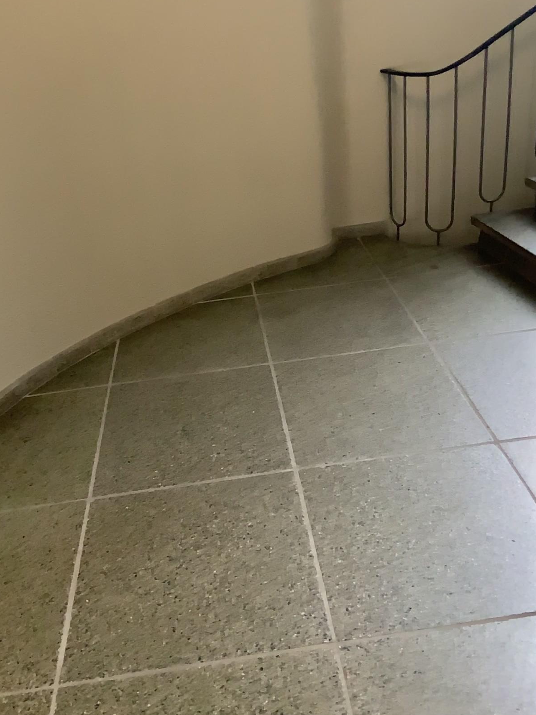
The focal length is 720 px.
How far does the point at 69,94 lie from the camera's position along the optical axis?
2839mm

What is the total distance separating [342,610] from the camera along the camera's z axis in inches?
72.1

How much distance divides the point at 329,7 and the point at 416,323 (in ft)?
5.71

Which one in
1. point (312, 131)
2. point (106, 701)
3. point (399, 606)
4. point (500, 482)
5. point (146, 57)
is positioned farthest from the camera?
point (312, 131)

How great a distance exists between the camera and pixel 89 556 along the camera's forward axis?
2.09 meters

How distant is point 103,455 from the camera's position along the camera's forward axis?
8.29 ft

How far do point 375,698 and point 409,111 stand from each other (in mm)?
3215

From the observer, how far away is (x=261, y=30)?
3320 millimetres

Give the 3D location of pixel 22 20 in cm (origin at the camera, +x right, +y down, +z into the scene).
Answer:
(-90, -124, 261)

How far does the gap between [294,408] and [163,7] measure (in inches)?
70.9

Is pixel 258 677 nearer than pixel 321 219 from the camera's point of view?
Yes

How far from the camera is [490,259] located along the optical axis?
149 inches

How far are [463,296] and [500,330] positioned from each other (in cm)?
38

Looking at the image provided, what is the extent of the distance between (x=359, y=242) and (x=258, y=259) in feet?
2.31

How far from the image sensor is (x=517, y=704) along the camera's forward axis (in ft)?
5.14

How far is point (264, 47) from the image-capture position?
3360mm

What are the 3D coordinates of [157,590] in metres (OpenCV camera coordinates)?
(-0.30, 0.63, 1.95)

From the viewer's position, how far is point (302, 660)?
1710mm

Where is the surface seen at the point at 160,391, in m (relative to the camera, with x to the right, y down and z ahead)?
(-0.43, 0.14, 2.88)

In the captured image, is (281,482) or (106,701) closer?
(106,701)

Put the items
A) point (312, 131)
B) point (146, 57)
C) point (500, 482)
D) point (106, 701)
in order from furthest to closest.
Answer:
point (312, 131)
point (146, 57)
point (500, 482)
point (106, 701)

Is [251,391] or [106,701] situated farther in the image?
[251,391]

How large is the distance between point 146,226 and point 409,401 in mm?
1494
